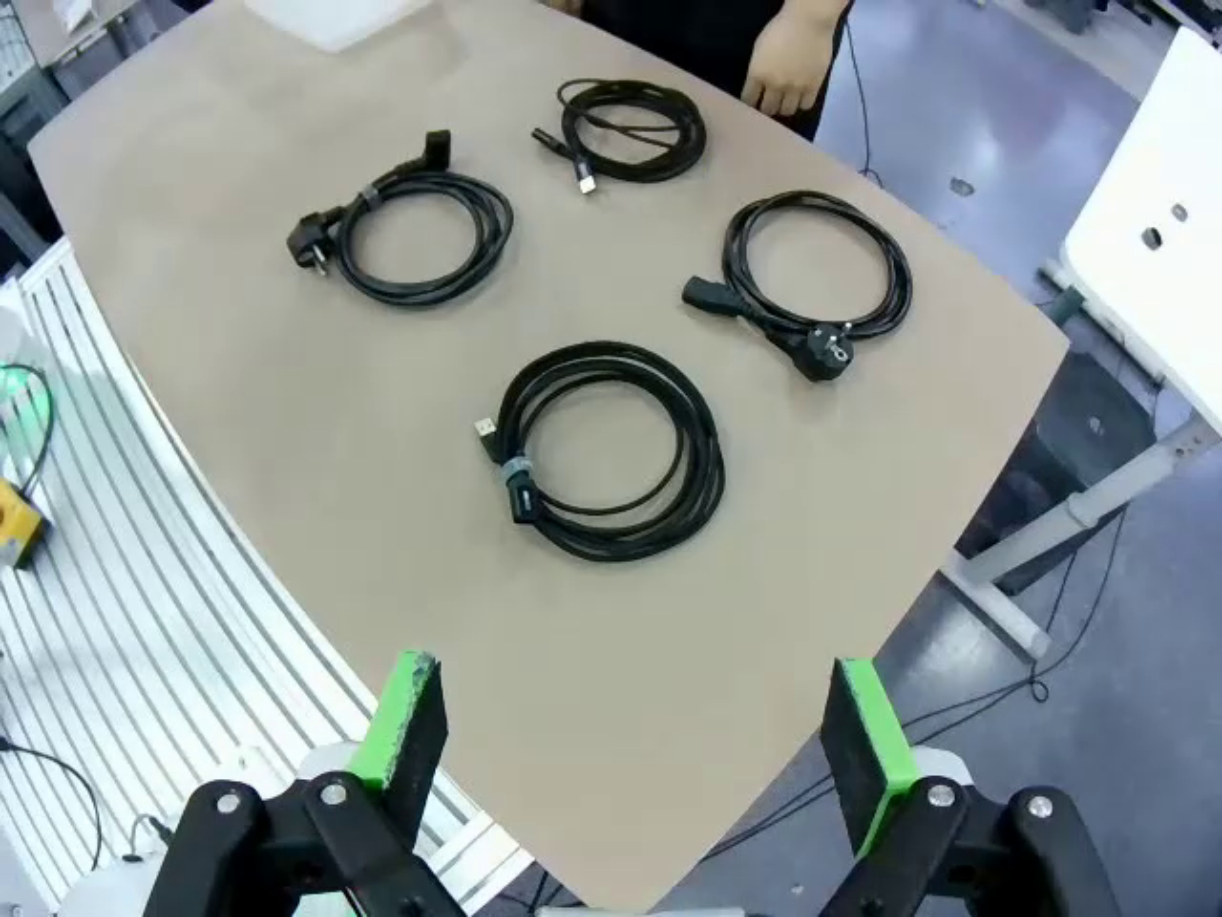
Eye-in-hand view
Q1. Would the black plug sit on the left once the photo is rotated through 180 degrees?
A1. no

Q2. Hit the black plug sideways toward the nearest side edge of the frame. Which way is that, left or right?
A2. left

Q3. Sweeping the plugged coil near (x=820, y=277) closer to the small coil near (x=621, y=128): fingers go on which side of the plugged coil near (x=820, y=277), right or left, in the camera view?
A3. right

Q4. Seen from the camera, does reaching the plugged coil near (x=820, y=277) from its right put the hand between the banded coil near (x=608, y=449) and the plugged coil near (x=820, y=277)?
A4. no

